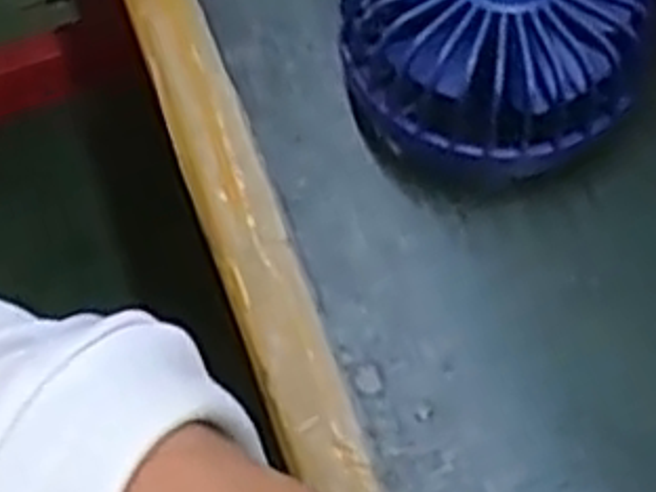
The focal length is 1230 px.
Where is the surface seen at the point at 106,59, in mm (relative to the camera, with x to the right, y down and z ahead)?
(-183, -153, 1019)

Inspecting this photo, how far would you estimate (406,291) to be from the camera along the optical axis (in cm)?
34.5

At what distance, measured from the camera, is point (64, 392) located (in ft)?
0.908

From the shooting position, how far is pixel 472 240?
1.152ft

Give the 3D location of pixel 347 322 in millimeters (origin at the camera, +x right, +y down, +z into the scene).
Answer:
(6, 21, 339)

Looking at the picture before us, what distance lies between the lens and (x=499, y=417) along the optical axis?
0.326 metres

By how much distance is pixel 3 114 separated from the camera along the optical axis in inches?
40.67

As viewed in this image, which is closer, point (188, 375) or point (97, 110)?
point (188, 375)

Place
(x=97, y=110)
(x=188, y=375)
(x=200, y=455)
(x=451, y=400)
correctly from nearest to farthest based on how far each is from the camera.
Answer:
(x=200, y=455), (x=188, y=375), (x=451, y=400), (x=97, y=110)

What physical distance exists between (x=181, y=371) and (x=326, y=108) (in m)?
0.104

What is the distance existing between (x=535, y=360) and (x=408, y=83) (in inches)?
3.22

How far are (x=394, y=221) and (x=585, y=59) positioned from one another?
0.232ft

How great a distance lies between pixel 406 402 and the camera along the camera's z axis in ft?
1.082

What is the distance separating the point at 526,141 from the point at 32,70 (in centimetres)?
76.0

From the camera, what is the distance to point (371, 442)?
32.6 centimetres

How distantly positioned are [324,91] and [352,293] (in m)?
0.065

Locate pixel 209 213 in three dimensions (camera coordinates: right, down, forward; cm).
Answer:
(-3.4, -0.9, 35.5)

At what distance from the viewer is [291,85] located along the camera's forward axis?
37.3 centimetres

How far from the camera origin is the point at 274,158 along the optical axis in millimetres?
360

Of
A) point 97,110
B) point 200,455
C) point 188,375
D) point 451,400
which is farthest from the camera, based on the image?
point 97,110

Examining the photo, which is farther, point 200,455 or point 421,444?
point 421,444

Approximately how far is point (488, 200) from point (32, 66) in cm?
74.0
